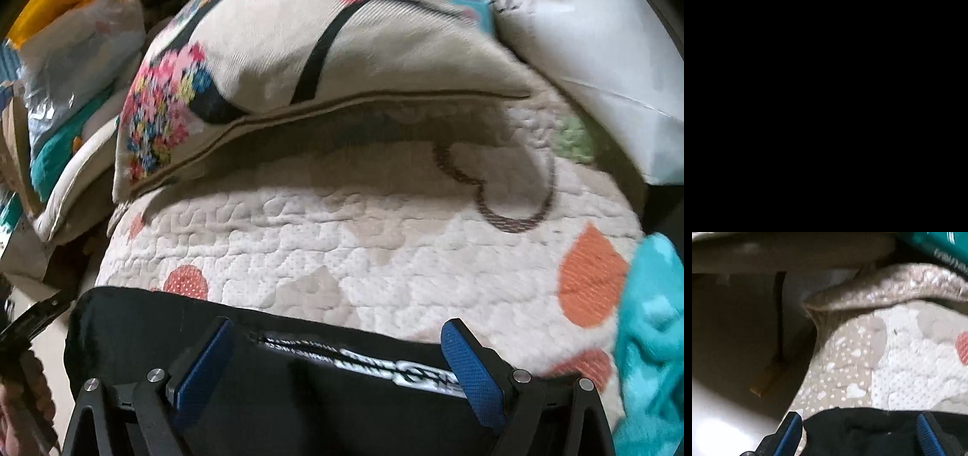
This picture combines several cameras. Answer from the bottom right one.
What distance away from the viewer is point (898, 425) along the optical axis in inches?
5.02

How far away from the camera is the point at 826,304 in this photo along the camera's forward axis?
0.723 ft

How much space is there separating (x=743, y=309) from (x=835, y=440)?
638 mm

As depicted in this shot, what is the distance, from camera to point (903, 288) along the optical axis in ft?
0.70

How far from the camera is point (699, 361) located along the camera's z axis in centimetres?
50.2

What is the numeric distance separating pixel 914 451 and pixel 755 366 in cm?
49.6

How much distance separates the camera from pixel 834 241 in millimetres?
194

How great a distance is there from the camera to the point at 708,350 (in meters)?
0.53

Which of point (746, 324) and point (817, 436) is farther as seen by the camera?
point (746, 324)

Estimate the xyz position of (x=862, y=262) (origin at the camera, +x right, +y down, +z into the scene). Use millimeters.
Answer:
(34, -95, 223)

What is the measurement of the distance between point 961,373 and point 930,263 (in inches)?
6.00

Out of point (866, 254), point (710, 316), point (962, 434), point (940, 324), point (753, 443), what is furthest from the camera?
point (710, 316)

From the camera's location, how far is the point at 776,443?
0.276ft

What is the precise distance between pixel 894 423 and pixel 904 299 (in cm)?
13.8

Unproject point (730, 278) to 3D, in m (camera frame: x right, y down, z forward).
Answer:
(-0.412, -0.270, 0.743)

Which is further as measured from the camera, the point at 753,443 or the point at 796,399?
the point at 753,443

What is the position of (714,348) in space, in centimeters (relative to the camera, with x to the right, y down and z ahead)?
(-34.2, 0.7, 53.9)

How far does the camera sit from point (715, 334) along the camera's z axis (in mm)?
571

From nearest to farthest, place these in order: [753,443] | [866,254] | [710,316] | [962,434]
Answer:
[962,434] < [866,254] < [753,443] < [710,316]

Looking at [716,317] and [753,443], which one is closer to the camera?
[753,443]

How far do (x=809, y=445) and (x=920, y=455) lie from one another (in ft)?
0.23

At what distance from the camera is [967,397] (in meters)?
0.15

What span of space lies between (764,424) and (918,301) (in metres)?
0.42
